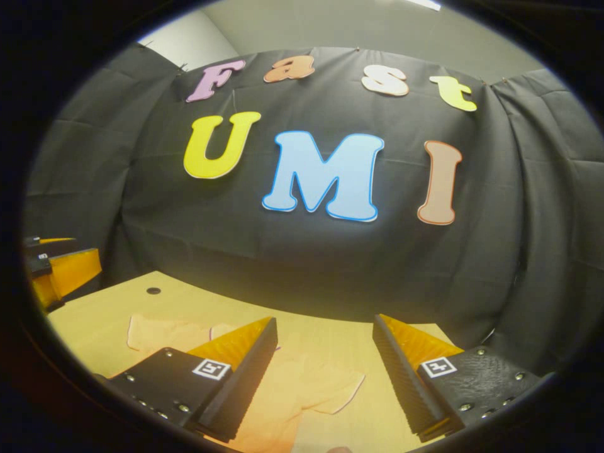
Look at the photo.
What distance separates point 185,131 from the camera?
In this image, the depth of point 185,131 is roughly 67.7 cm.
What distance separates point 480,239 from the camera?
In this image, the depth of point 480,239 is roughly 46.4 cm.
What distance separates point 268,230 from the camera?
In this image, the depth of point 268,230 is roughly 61.3 cm.
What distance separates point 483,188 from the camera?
In this image, the depth of point 483,188 is roughly 45.3 cm.
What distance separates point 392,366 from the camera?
In this image, the depth of point 392,366 is roughly 8.1 cm.
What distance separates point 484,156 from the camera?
In this image, the depth of point 484,156 is roughly 44.3 cm.
